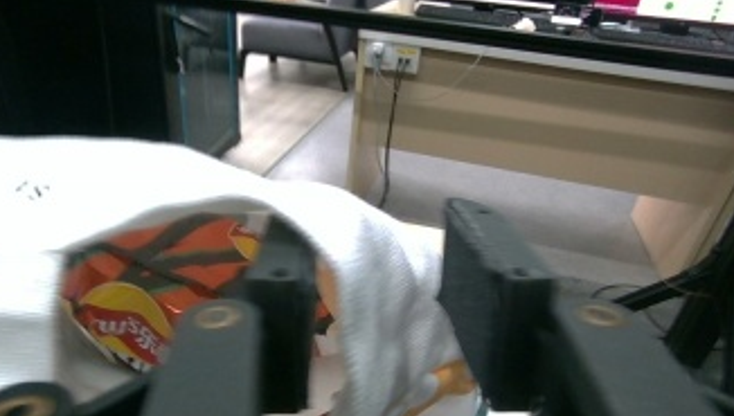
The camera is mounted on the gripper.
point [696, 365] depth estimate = 137.7 cm
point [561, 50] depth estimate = 109.1 cm
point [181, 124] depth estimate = 174.2 cm
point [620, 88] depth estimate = 145.3 cm
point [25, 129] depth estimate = 148.4 cm
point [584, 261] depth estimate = 184.0 cm
